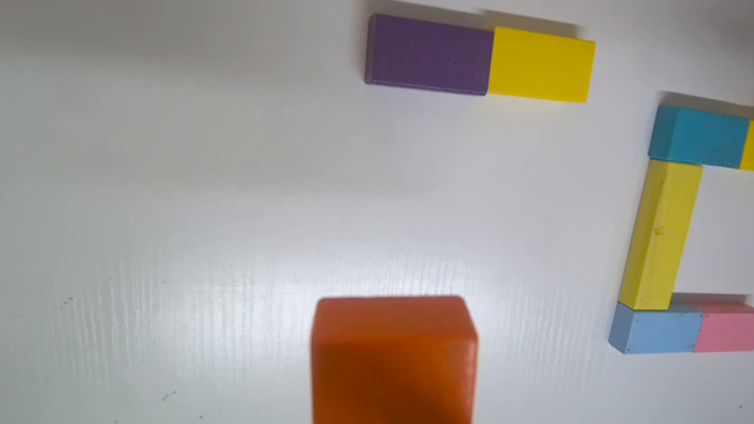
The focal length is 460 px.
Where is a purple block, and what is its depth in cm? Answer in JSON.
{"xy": [416, 54], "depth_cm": 21.2}
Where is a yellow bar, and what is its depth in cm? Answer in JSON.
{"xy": [672, 184], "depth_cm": 27.4}
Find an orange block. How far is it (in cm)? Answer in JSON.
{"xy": [394, 349], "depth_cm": 7.5}
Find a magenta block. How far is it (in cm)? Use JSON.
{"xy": [731, 321], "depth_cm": 31.3}
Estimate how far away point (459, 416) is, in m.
0.08
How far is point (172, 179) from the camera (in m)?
0.21
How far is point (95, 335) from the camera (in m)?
0.21
